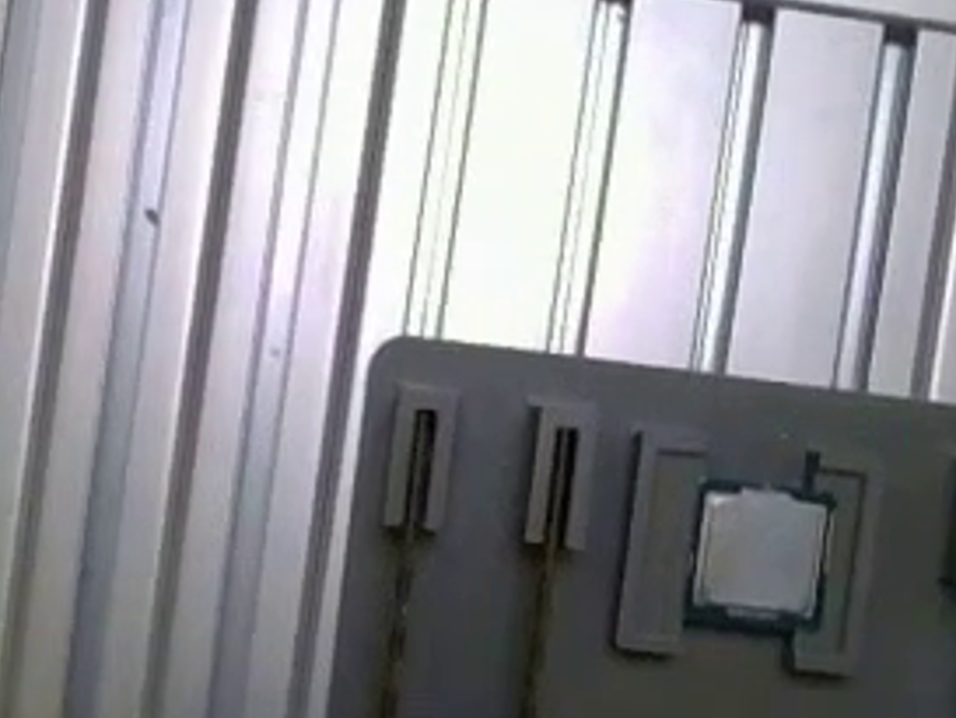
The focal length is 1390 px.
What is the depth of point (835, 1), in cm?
37.3
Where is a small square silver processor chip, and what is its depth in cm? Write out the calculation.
Location: (761, 551)
Endpoints: (751, 626), (768, 487)
Span in pixels = sqrt((768 - 751)^2 + (626 - 487)^2) = 140 px
Physical span: about 3.7 cm
Depth = focal length * physical span / span in pixels = 1390 * 3.7 / 140 = 36.7 cm
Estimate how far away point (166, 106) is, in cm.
37.6
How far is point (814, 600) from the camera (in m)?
0.361
